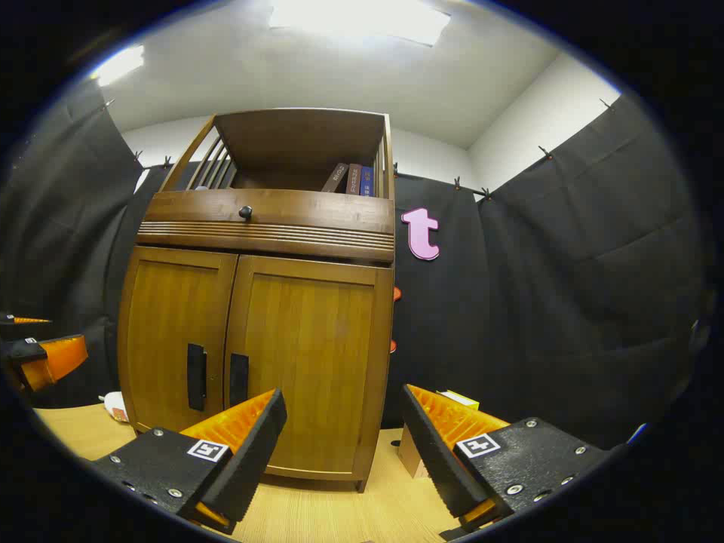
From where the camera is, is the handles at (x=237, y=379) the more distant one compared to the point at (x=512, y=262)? No.
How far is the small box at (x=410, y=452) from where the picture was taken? 46.2 centimeters.
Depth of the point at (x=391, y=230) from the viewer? 47.1 centimeters.
